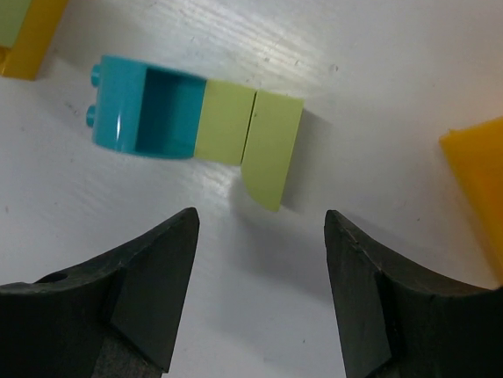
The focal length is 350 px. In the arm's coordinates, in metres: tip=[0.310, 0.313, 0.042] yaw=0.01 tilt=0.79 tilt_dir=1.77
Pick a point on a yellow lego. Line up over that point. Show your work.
Yellow lego: at (17, 61)
Where the gripper would land: (271, 206)
Error right in the picture ≈ -0.126 m
Error up in the picture ≈ 0.072 m
Picture right, in the arm's axes = (cos(yaw), sin(yaw)) = (cos(0.01), sin(0.01)) = (1.000, 0.010)
Picture up, in the arm's axes = (-sin(yaw), cos(yaw)) = (-0.010, 1.000)
Move = error right * picture right + error up * picture up = -0.126 * (1.000, 0.010) + 0.072 * (-0.010, 1.000) = (-0.127, 0.071) m
New position = tip + move = (0.310, 0.313) + (-0.127, 0.071) = (0.183, 0.384) m
Distance to move = sqrt((-0.127)^2 + 0.071^2) = 0.145 m
Lined up to begin with (within 0.02 m)? 0.145 >= 0.02, so no
